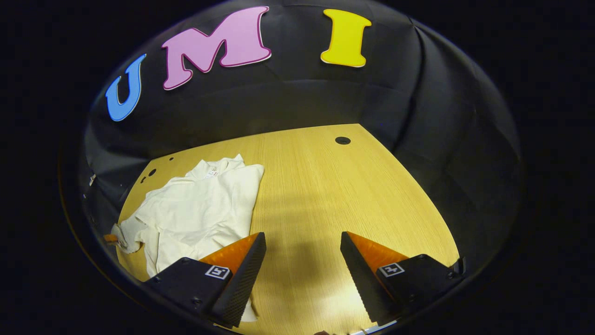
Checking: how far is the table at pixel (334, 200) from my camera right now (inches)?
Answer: Maybe 12 in.
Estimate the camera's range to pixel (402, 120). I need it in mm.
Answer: That's 513 mm.
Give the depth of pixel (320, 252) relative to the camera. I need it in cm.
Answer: 22 cm.
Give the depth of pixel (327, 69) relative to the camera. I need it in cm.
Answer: I'd estimate 37 cm.
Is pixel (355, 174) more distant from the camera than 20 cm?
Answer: yep
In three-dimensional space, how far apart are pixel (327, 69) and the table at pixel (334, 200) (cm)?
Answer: Looks like 45 cm.
